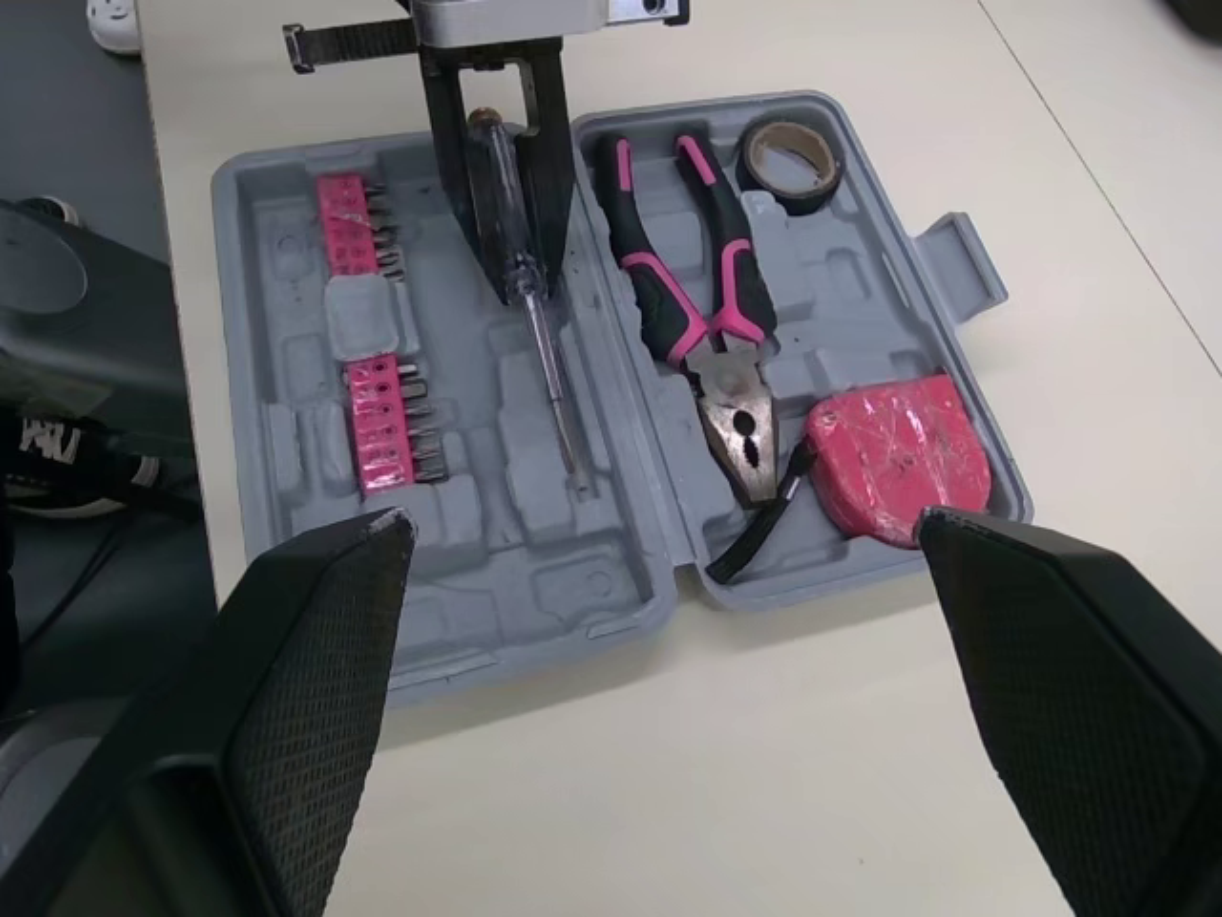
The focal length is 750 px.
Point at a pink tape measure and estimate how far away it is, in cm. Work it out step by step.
Pixel: (894, 442)
Opposite edges: (825, 400), (851, 535)
Size in the image = sqrt((851 - 825)**2 + (535 - 400)**2) = 137 px
Real size ~ 4.7 cm
Distance from the camera = focal length * real size / size in the image = 750 * 4.7 / 137 = 25.7 cm
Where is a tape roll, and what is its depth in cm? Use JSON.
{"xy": [787, 153], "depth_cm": 30.9}
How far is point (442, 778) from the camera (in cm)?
21.1
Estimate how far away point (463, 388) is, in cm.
25.0
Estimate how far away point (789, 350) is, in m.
0.271
